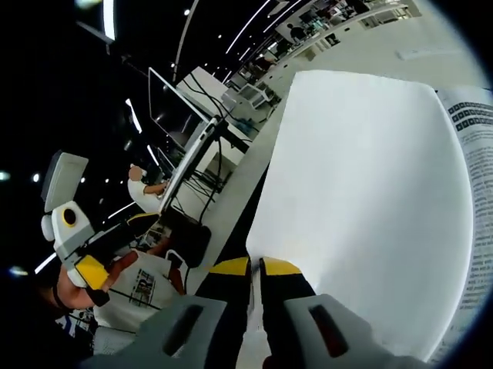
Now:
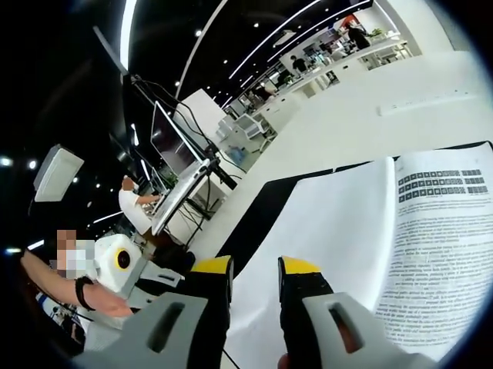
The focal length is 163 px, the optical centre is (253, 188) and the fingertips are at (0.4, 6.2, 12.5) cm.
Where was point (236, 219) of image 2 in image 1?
[254, 183]
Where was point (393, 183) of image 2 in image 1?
[444, 111]
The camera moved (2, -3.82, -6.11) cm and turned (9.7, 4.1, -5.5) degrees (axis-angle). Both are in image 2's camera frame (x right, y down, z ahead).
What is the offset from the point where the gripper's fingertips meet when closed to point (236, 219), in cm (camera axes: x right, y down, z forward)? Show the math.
Same point in image 1: (254, 183)
Lens distortion: small
Without the rotation = (254, 183) rotated by (-9.7, -4.1, 5.5) degrees = (241, 210)
Disparity in y = 210 - 219 = -9 px, too small to triangulate
Depth by eye ≈ 36.6 cm
Right of the camera ≈ -3.7 cm
Down from the camera ≈ 7.2 cm
Offset = (right, down, depth) - fingertips = (-3.7, 7.2, 36.6) - (0.4, 6.2, 12.5) = (-4.1, 1.0, 24.1) cm
Between the fingers? no
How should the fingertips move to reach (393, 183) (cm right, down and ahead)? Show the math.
Same point in image 1: (444, 111)
Lens distortion: too large to triangulate
Depth by eye ≈ 13.3 cm
Right of the camera ≈ 15.8 cm
Down from the camera ≈ -0.5 cm
Offset = (right, down, depth) - fingertips = (15.8, -0.5, 13.3) - (0.4, 6.2, 12.5) = (15.4, -6.7, 0.8) cm
Between the fingers? no
